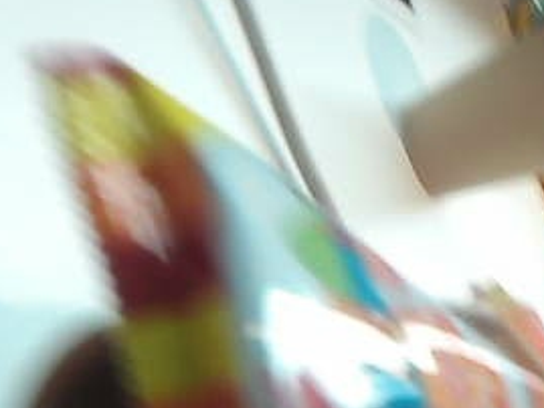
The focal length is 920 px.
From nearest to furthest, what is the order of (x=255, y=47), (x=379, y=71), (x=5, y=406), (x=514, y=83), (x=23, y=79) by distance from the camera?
1. (x=5, y=406)
2. (x=23, y=79)
3. (x=255, y=47)
4. (x=514, y=83)
5. (x=379, y=71)

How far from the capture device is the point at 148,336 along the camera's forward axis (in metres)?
0.126

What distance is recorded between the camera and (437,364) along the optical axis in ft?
0.455

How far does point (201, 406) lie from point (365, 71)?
35.0cm

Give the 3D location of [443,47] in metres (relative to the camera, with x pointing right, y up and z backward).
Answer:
(0.106, 0.097, -0.575)

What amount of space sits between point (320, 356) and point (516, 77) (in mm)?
335

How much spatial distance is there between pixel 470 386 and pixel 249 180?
0.047m

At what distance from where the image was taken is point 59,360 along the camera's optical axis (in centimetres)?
15.3

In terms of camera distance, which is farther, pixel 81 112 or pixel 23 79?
pixel 23 79

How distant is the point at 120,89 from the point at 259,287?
0.035 metres

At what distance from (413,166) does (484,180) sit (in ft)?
0.123

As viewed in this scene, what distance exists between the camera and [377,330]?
13.2 cm

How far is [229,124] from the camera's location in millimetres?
328

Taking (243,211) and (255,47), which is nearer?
(243,211)

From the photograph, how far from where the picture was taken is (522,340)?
170mm

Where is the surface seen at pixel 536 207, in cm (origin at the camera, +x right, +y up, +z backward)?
(19.3, -0.1, -65.8)

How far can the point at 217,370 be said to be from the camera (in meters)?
0.120

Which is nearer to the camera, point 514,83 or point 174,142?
point 174,142

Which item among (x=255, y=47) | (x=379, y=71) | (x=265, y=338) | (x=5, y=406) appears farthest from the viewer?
(x=379, y=71)

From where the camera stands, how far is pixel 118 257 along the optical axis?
0.128m

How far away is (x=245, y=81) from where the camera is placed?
0.348 metres

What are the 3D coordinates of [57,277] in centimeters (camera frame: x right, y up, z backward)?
(-5.2, -1.8, -23.3)
